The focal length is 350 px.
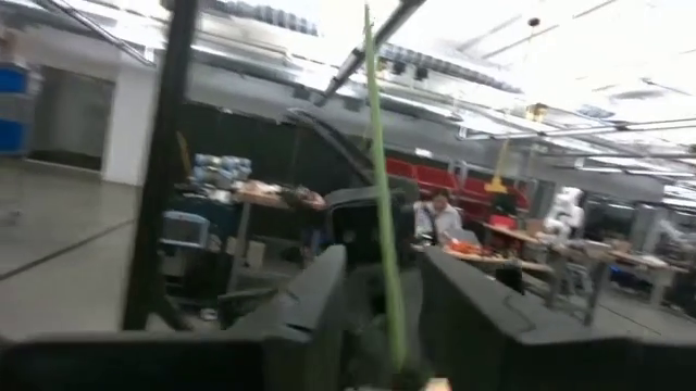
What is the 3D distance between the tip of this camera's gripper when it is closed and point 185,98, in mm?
549

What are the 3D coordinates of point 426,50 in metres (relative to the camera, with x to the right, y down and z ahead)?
(0.908, -1.737, 4.145)

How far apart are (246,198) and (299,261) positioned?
0.887m

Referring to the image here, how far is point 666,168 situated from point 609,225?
3.429ft

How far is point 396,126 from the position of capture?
4.814 meters

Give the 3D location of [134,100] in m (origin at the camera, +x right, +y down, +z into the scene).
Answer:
(-2.960, -1.327, 4.781)

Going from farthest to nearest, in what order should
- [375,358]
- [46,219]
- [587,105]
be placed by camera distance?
[587,105]
[46,219]
[375,358]

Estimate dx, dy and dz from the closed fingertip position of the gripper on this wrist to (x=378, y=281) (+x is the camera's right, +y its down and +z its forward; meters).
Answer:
(0.007, 0.032, 0.099)

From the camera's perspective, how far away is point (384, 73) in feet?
15.208

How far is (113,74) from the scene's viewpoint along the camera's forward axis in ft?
15.095

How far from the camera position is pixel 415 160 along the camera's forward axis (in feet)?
15.048

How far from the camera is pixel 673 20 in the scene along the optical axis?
9.767ft

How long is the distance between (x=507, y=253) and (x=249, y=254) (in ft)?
8.801

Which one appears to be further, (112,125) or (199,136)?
(112,125)

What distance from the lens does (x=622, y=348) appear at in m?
0.036

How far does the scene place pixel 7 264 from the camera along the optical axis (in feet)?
9.046

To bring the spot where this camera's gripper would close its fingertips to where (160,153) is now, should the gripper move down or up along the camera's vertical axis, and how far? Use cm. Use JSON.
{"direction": "up", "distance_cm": 8.6}

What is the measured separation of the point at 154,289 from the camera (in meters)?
0.574

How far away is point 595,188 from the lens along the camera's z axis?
489.0 centimetres

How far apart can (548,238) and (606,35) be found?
6.657 feet

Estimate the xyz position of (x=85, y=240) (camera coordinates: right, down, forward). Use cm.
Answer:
(-273.8, 45.0, 359.9)

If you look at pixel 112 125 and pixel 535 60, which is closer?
pixel 535 60

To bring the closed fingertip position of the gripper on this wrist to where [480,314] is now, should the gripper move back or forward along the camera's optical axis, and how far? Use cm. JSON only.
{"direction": "back", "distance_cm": 4.4}

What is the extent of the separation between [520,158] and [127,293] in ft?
17.183

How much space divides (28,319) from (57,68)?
12.311ft

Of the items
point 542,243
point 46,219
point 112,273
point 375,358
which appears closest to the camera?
point 375,358
